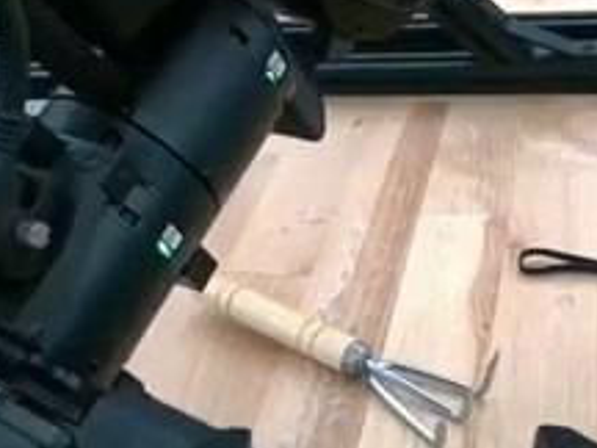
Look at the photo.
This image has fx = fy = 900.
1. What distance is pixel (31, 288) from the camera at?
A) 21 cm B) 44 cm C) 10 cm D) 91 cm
A
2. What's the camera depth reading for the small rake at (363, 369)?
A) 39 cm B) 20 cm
A
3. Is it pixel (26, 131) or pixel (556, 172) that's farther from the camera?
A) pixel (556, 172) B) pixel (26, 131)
A
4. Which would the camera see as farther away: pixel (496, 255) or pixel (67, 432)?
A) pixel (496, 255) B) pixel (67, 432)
A
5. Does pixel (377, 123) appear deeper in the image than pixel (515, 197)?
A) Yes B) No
A
